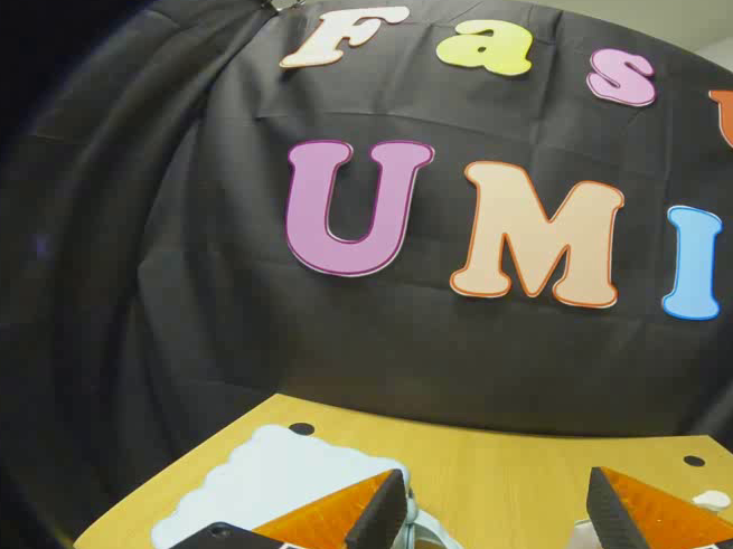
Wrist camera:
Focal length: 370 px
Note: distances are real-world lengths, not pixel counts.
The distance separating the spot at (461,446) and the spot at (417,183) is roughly 58.4 cm.
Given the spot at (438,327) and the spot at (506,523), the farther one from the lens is the spot at (438,327).
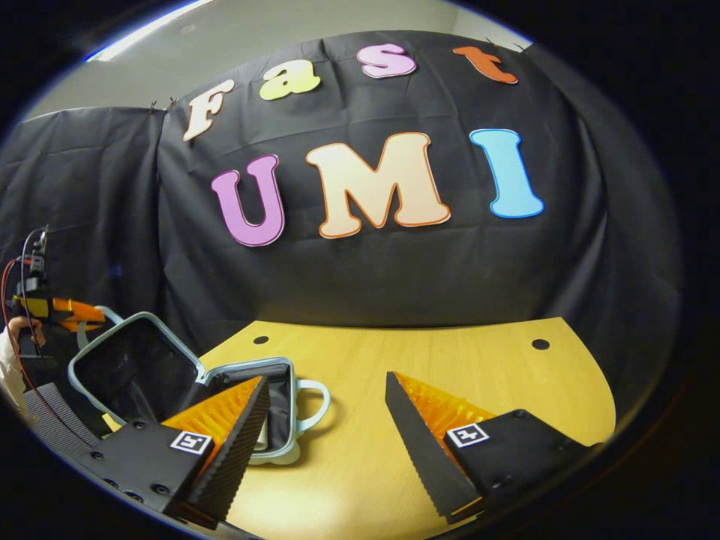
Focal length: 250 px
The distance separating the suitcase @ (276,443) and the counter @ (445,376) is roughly 41.2 cm.
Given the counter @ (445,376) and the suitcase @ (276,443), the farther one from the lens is the counter.
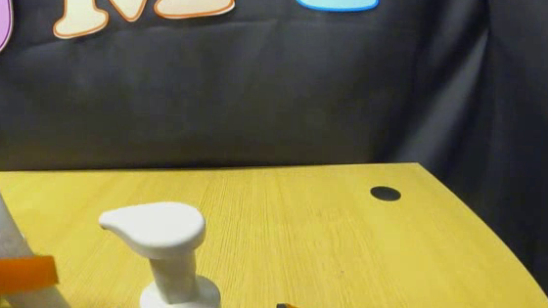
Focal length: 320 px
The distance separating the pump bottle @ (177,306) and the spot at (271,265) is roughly 24.7 cm.
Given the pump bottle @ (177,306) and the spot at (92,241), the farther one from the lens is the spot at (92,241).
